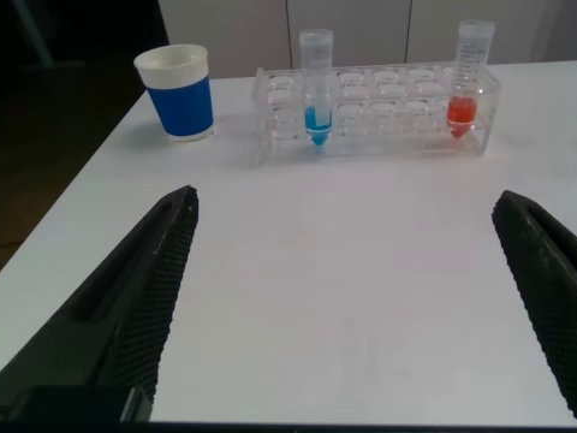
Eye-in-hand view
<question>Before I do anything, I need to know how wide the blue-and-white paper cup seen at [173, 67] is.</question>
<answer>6.3 cm</answer>
